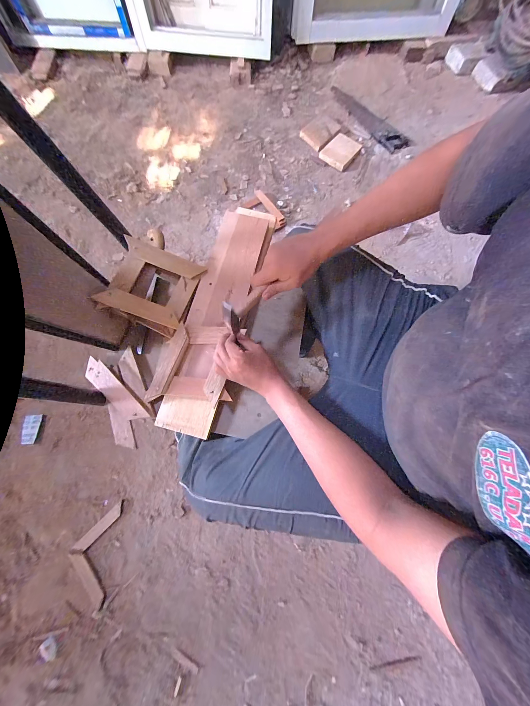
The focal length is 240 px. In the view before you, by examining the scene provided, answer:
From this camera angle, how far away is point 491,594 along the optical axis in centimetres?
17.1

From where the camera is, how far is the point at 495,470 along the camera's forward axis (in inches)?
7.44

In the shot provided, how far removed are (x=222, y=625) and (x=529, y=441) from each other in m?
1.04

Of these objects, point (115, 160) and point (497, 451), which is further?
point (115, 160)

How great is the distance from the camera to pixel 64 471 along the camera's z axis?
82.7 cm

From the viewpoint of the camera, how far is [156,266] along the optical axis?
20.24 inches

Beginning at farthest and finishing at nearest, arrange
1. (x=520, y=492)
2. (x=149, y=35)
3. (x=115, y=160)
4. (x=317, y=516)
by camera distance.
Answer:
(x=149, y=35) > (x=115, y=160) > (x=317, y=516) > (x=520, y=492)

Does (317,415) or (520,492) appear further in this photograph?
(317,415)

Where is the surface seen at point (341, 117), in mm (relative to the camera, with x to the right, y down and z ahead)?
(437, -1348, 1368)

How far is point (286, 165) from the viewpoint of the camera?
1306 mm

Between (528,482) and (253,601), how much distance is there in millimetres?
970

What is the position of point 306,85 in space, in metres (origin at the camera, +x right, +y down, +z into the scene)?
(0.263, -1.692, 1.512)

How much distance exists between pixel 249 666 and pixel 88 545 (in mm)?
615

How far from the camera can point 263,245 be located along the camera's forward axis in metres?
0.58

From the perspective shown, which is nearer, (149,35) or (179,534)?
(179,534)

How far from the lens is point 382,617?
2.601 feet

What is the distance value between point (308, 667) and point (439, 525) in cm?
93.4

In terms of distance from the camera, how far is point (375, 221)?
1.279 feet

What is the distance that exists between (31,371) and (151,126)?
1.48 m

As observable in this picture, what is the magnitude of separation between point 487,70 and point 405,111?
446 millimetres

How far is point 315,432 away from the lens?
1.204ft

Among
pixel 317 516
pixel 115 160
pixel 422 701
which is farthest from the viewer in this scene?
pixel 115 160

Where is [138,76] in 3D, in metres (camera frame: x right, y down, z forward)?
(-0.775, -1.702, 1.471)
